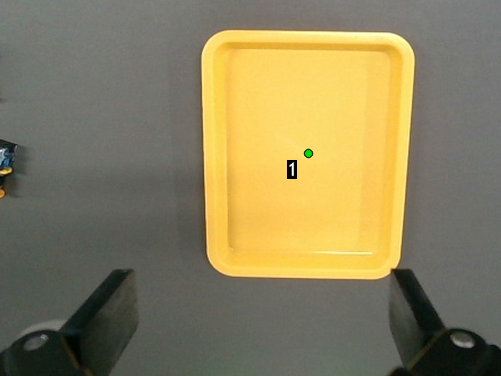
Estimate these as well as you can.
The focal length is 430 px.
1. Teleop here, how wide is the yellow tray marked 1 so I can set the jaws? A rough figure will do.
0.27 m
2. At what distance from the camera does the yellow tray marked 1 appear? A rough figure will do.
0.59 m
